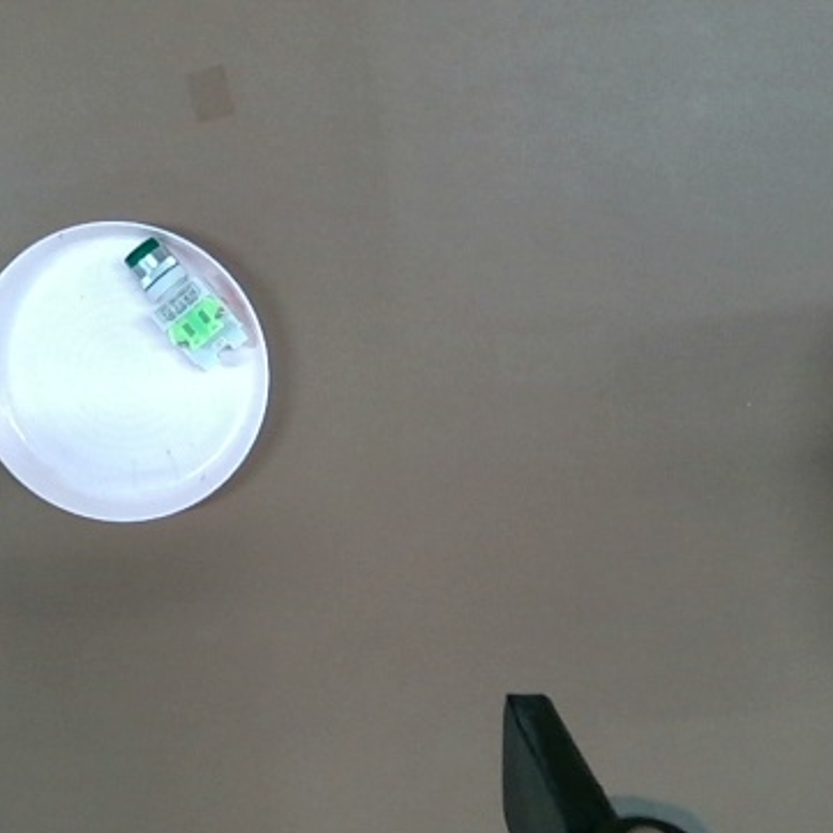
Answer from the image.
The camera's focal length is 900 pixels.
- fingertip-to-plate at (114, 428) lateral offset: 109 mm left
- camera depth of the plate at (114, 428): 565 mm
